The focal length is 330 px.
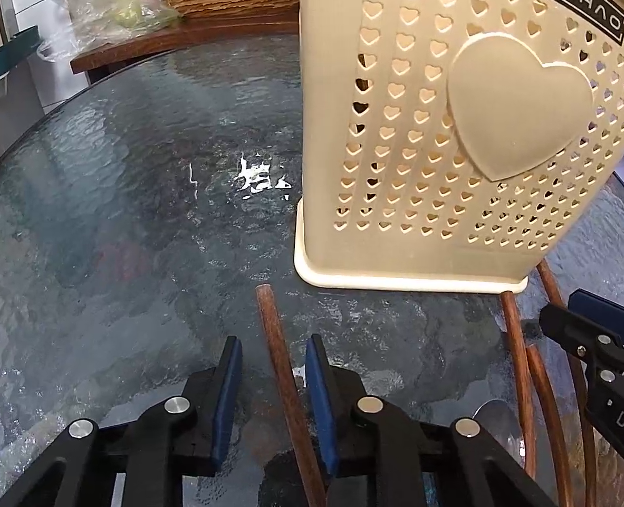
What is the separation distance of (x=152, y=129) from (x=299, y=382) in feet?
0.790

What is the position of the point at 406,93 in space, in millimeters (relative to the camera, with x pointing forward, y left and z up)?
(77, -26, 43)

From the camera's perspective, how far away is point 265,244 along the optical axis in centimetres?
16.8

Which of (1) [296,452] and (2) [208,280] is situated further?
(2) [208,280]

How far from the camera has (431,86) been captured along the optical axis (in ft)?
0.245

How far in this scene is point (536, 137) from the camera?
3.23 inches

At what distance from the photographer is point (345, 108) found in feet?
0.272

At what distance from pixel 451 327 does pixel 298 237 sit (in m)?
0.089

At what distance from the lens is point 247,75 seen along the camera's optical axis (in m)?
0.326

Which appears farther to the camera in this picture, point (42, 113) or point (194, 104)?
point (42, 113)

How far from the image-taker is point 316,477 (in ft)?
0.319

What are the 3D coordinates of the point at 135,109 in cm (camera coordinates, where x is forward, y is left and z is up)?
(27.2, 17.7, 15.0)

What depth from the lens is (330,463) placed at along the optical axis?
0.066 metres

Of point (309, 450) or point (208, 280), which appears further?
point (208, 280)

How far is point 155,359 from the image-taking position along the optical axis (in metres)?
0.123

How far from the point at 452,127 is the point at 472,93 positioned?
0.043 ft

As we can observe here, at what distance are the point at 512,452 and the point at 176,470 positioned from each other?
0.443 ft

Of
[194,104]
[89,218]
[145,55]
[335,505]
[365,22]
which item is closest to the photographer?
[365,22]

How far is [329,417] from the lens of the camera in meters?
0.076

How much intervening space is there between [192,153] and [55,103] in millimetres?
758

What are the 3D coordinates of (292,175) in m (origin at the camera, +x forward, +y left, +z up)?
(0.206, 0.012, 0.051)

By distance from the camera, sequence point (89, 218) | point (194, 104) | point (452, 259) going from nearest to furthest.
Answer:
point (452, 259) < point (89, 218) < point (194, 104)

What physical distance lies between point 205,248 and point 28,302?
114mm
